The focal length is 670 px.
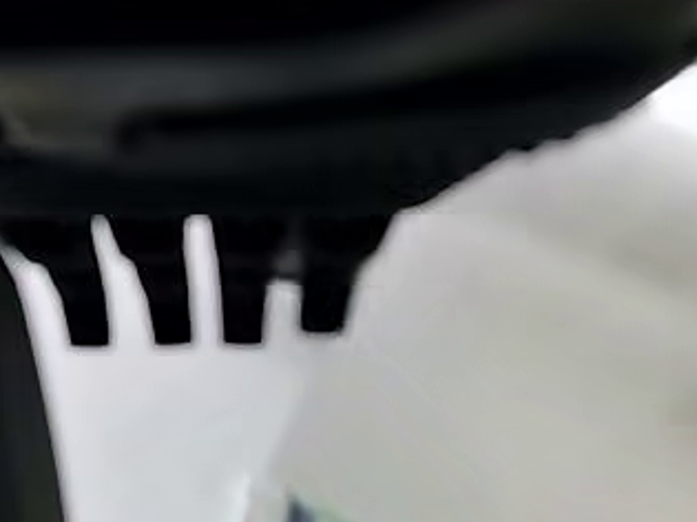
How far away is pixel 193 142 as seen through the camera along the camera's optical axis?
5.7cm

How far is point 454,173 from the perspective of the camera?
0.067 meters

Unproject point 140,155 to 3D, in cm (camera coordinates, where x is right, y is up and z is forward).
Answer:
(-1.8, 0.9, 5.8)

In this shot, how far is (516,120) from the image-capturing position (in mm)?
61

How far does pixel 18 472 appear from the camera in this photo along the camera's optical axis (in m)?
0.061

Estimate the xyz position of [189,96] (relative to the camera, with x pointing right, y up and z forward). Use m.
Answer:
(-0.013, 0.013, 0.053)

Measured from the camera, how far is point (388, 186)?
67mm

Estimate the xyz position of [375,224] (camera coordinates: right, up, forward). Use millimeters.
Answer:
(5, 7, 132)

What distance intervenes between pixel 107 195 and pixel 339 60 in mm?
25

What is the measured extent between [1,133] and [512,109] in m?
0.042

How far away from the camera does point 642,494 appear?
21.1cm

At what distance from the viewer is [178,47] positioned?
0.163 ft

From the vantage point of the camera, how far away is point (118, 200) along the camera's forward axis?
0.063m

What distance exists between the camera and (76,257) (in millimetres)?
117

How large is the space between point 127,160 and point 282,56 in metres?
0.017
